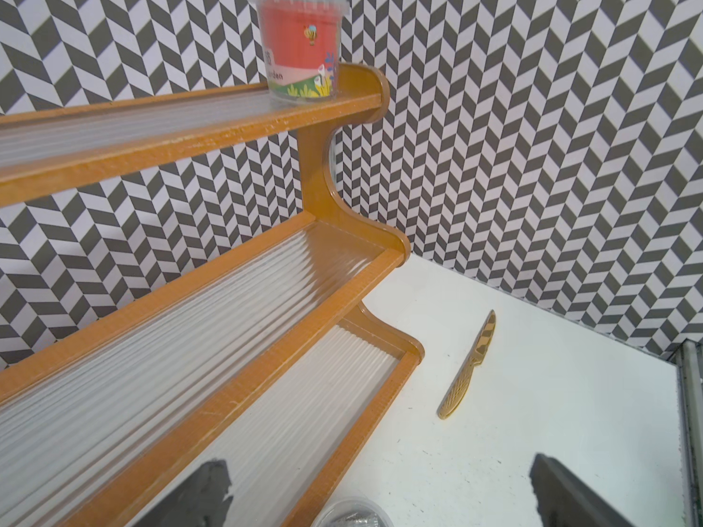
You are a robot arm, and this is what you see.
Operator: is pixel (565, 475) more distant from the lens than pixel (385, 431)
Write 1 for yes and 0 for no.
Robot: 0
Operator: Range to pixel (509, 406)? Use millimetres.
Robot: About 372 millimetres.
Operator: what depth is pixel (158, 391) at
Use millimetres.
Robot: About 206 millimetres.
Operator: Pick the nearer of pixel (103, 413) and pixel (636, 308).
Robot: Pixel (103, 413).
